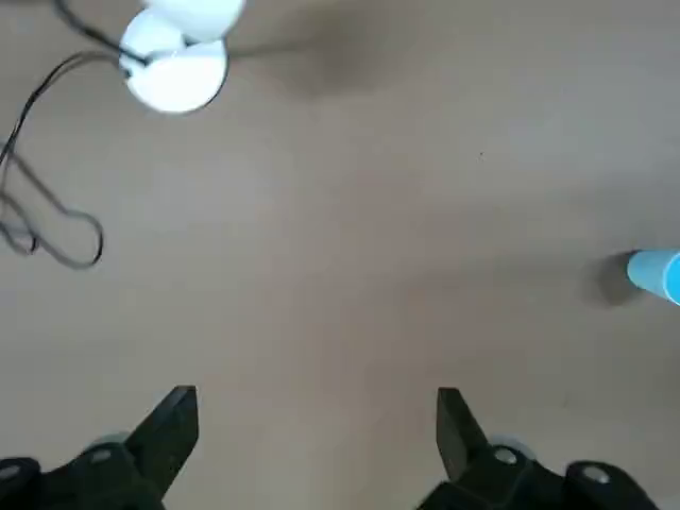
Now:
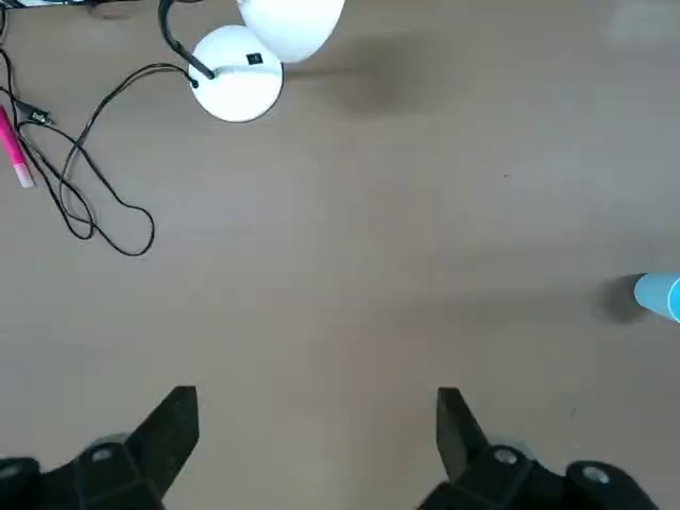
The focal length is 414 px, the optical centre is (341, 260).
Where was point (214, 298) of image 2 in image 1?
[173, 306]
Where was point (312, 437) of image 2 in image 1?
[291, 445]
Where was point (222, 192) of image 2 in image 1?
[171, 192]
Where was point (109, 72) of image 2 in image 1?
[32, 65]
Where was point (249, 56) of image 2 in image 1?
[185, 37]
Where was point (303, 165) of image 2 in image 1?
[257, 155]
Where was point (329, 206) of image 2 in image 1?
[289, 199]
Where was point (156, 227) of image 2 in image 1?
[105, 234]
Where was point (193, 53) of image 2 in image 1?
[123, 38]
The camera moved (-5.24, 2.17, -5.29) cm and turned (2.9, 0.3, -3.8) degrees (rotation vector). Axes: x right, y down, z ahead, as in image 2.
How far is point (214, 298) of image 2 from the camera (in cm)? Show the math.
In image 1: (173, 306)
Lens distortion: small
With the camera's turn undone = (173, 306) rotated by (-2.9, -0.3, 3.8) degrees = (166, 316)
Shift in x = 166 - 214 = -48 px
Pixels from centre = 166 - 341 = -175 px
Depth = (focal length * move right - pixels from centre * move ahead) / shift = (414 * (-5.24) - (-175) * (-5.29)) / (-48) = (-2169.36 - 925.75) / (-48) = -3095.11 / (-48) = 64.5 cm
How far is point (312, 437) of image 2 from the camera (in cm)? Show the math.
In image 1: (291, 445)
Lens distortion: small
With the camera's turn undone = (291, 445) rotated by (-2.9, -0.3, 3.8) degrees = (274, 467)
Shift in x = 274 - 312 = -38 px
Pixels from centre = 274 - 341 = -67 px
Depth = (focal length * move right - pixels from centre * move ahead) / shift = (414 * (-5.24) - (-67) * (-5.29)) / (-38) = (-2169.36 - 354.43) / (-38) = -2523.79 / (-38) = 66.4 cm
